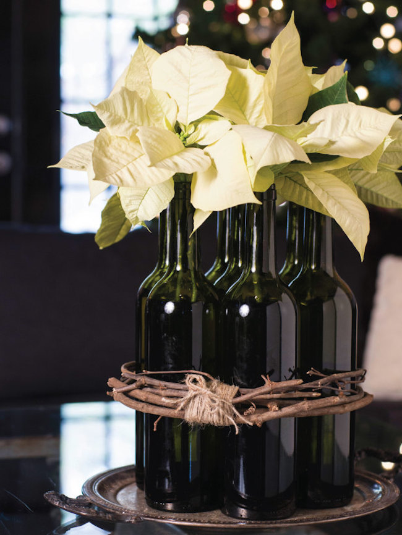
Does the dark green wine bottle seen at (252, 359) stretch wider than 10 cm? (yes/no)
Answer: No.
From this photo, how wide is the glass bottle body seen at (181, 349)?
Answer: 6.5 cm.
Tell me the distance from the viewpoint to the silver serving tray seen at (135, 505).
Answer: 94.1 cm.
What is the depth value of the dark green wine bottle seen at (252, 359)?
Answer: 88.2 cm.
How long is the glass bottle body seen at (181, 349)?
Answer: 30.6 cm.
